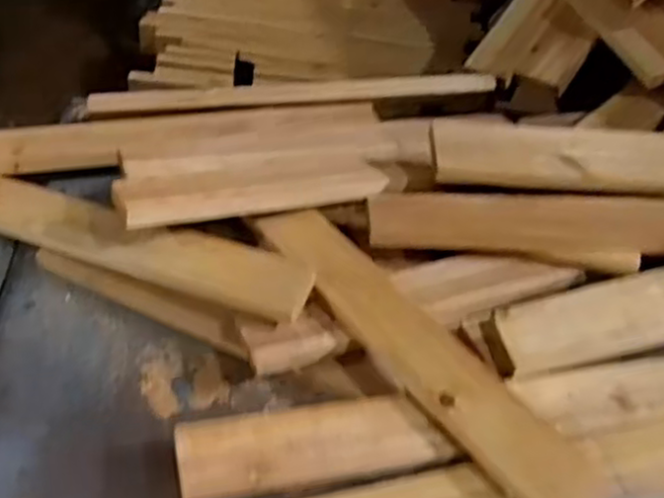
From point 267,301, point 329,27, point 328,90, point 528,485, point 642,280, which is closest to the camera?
point 528,485

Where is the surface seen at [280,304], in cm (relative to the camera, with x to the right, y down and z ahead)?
(-5.0, 5.2, 68.6)

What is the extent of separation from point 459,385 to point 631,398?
0.542 feet

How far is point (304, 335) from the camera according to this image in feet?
2.282

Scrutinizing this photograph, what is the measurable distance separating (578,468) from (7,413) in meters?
0.496

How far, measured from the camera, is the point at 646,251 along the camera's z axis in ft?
2.580

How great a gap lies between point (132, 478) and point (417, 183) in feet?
1.383

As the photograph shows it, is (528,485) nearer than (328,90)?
Yes

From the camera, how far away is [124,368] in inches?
27.71

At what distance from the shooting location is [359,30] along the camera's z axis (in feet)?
4.342

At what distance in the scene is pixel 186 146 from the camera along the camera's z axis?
78.9 cm

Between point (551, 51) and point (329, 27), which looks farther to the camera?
point (329, 27)

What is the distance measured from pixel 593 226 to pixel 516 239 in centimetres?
7.1

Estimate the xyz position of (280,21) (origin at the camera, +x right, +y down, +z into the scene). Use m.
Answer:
(-0.095, -0.394, 1.298)

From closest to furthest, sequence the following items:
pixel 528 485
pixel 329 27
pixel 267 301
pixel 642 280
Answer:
pixel 528 485
pixel 267 301
pixel 642 280
pixel 329 27

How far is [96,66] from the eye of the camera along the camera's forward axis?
2.542 meters

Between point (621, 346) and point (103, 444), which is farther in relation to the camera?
point (621, 346)

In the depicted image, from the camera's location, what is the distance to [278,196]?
784mm

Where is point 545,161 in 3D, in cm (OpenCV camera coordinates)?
(21.0, -8.8, 80.5)

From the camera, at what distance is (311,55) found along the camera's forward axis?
48.78 inches

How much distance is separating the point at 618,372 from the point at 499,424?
0.149 metres

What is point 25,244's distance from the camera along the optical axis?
76.3cm

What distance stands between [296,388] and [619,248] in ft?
1.132
